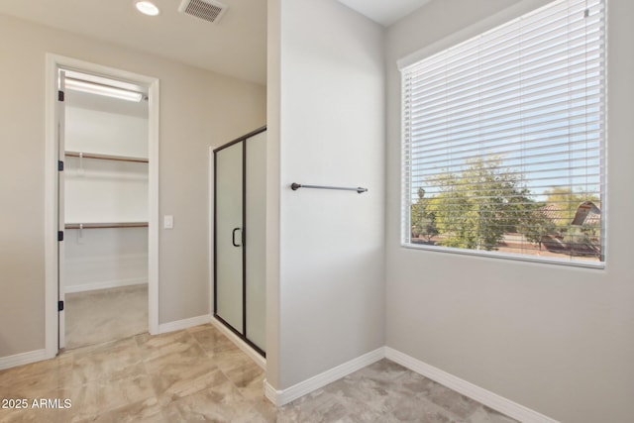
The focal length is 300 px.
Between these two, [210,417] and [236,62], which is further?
[236,62]

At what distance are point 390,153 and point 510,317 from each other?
1.36 m

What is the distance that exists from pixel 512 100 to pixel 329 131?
1.10m

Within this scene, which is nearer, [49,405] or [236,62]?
[49,405]

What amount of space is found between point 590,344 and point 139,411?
96.2 inches

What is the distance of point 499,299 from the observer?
1742 mm

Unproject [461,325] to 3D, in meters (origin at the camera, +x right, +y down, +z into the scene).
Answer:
(0.93, 0.74, 1.91)

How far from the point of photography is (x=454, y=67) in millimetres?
1988

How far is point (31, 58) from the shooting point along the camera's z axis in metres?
2.31

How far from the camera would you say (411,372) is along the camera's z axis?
6.98 ft

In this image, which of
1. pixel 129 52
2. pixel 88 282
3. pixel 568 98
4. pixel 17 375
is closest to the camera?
pixel 568 98

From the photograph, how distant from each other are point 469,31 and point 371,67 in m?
0.68

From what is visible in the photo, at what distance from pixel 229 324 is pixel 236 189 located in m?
1.29

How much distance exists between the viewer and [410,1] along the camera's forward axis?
2.07 meters

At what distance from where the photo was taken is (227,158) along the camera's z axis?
9.46 ft

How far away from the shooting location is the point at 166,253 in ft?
9.49

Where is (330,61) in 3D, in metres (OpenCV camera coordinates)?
(0.09, -1.03, 2.03)

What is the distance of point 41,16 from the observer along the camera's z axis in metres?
2.25

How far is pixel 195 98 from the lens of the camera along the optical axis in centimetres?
308

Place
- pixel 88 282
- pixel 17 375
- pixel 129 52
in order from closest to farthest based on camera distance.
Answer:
pixel 17 375 → pixel 129 52 → pixel 88 282

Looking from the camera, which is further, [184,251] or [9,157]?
[184,251]

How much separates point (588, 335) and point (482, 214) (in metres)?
0.77

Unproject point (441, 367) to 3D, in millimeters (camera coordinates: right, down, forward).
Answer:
(846, 1058, 2012)
